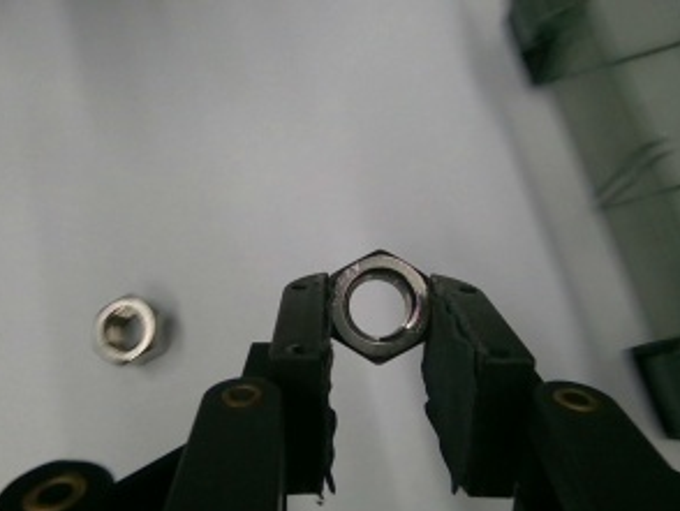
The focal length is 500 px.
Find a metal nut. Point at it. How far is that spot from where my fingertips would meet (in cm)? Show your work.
Where the fingertips would meet: pixel (367, 306), depth ~ 11.2 cm
Metal nut: pixel (126, 329), depth ~ 17.3 cm
Ahead = object depth - fingertip depth = 17.3 - 11.2 = 6.1 cm
Right of the fingertips ~ -7.8 cm
Down from the fingertips ~ 1.2 cm
Straight-line distance = sqrt(ahead**2 + right**2 + down**2) = sqrt(6.1**2 + (-7.8)**2 + 1.2**2) = 10.0 cm
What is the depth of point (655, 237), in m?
0.147
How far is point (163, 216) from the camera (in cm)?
18.3
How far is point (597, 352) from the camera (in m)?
0.153
